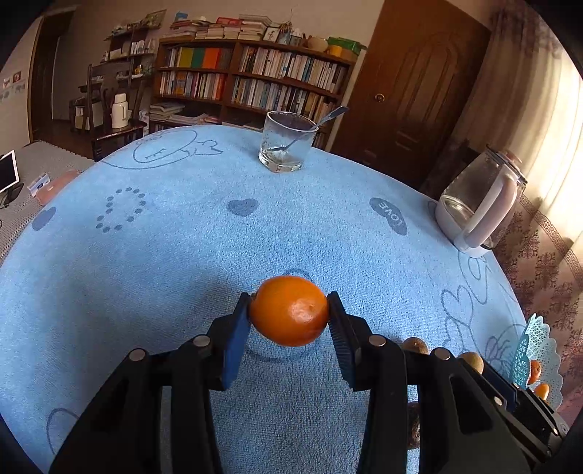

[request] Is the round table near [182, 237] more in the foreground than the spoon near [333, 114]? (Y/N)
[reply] Y
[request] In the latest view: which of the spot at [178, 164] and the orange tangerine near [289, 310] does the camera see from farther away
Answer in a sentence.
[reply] The spot at [178, 164] is deeper.
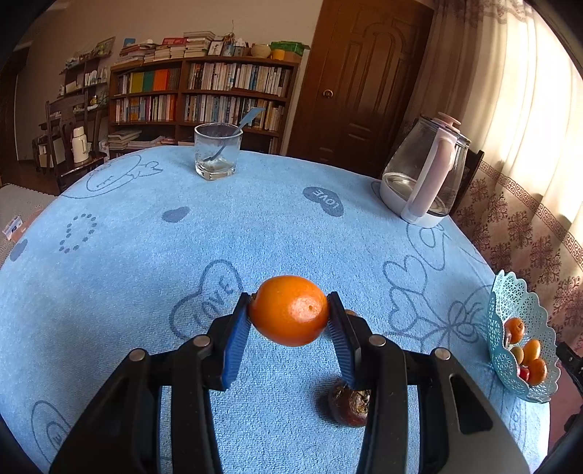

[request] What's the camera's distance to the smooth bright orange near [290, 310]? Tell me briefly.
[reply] 0.098 metres, roughly.
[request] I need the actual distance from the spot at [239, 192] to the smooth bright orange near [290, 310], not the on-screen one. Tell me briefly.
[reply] roughly 0.241 metres
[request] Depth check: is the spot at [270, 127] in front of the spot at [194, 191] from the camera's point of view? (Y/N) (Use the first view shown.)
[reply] N
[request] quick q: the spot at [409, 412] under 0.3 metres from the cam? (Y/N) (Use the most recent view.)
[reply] Y
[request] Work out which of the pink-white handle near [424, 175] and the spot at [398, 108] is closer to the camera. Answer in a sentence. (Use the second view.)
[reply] The pink-white handle near [424, 175] is nearer the lens.
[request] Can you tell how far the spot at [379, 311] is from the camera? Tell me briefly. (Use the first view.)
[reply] About 0.186 metres.
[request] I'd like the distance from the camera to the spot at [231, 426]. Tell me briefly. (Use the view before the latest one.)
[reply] Estimated at 0.095 metres.
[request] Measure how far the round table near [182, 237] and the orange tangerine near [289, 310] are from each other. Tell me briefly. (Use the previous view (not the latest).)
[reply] Estimated: 0.128 metres.
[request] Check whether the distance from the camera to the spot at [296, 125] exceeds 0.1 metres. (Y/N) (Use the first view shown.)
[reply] Y
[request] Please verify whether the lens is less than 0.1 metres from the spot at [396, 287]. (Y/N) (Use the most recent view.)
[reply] N
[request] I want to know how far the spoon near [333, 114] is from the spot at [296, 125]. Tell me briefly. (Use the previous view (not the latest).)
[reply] Somewhere around 0.083 metres.
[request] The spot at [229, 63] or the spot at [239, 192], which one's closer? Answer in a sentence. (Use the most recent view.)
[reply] That's the spot at [239, 192].
